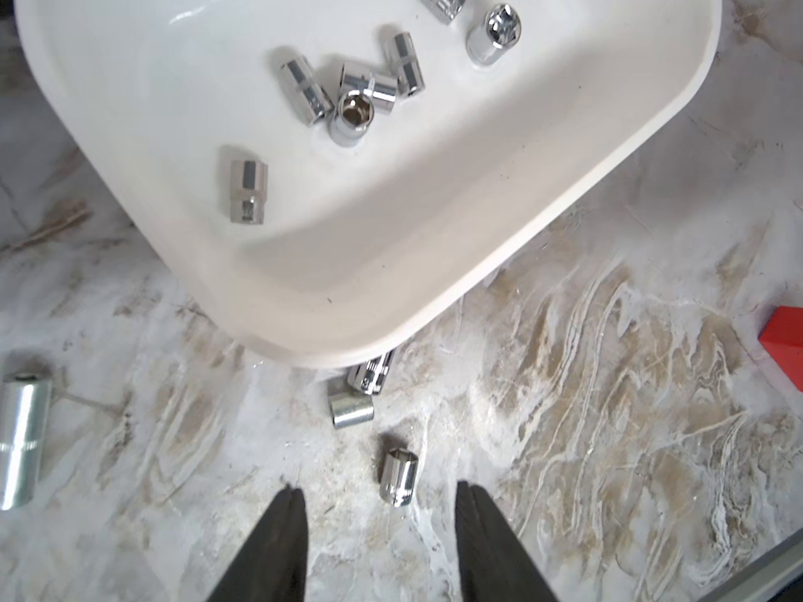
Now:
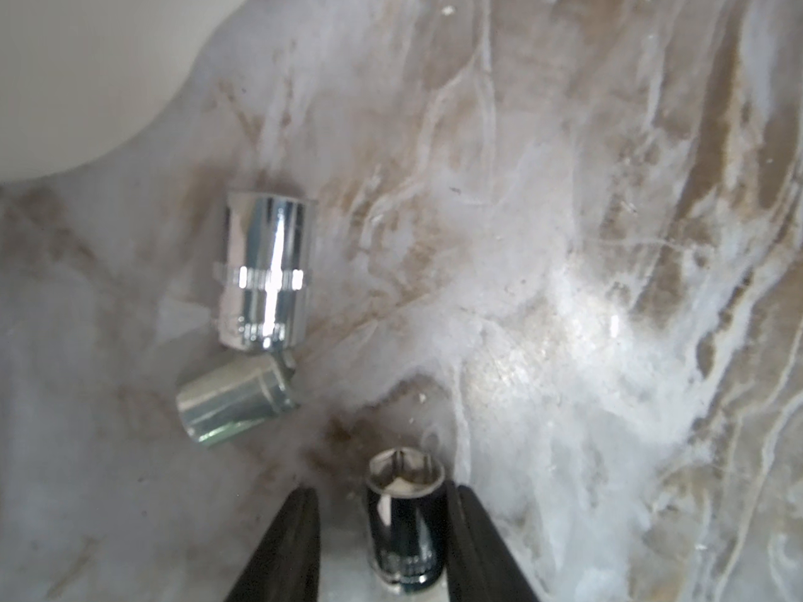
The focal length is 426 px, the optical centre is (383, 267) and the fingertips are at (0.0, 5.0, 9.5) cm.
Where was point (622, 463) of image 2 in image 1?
[484, 473]
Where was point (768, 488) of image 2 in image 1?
[539, 496]
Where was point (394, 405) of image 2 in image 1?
[399, 428]
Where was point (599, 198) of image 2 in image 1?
[491, 360]
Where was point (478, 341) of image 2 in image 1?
[438, 408]
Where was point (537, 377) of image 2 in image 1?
[457, 428]
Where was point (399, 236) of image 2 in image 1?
[417, 359]
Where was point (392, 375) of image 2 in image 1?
[402, 415]
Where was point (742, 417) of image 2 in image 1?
[532, 461]
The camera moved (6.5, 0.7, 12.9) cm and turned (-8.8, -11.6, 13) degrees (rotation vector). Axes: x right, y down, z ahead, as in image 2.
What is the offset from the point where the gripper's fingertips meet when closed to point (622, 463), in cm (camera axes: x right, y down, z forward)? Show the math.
Same point in image 1: (484, 473)
Lens distortion: small, but non-square pixels can throw off triangulation
Depth ≈ 10.1 cm
Right of the camera ≈ 5.7 cm
Down from the camera ≈ 4.4 cm
From the fingertips = (right, down, depth) − fingertips = (5.7, 4.4, 10.1) − (0.0, 5.0, 9.5) = (5.7, -0.6, 0.6) cm
Would closing now pinch that exact spot? no
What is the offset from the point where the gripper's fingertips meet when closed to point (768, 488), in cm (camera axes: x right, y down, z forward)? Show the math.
Same point in image 1: (539, 496)
Lens distortion: small, but non-square pixels can throw off triangulation
Depth ≈ 10.5 cm
Right of the camera ≈ 9.5 cm
Down from the camera ≈ 5.1 cm
From the fingertips = (right, down, depth) − fingertips = (9.5, 5.1, 10.5) − (0.0, 5.0, 9.5) = (9.5, 0.1, 1.0) cm
Would closing now pinch that exact spot? no
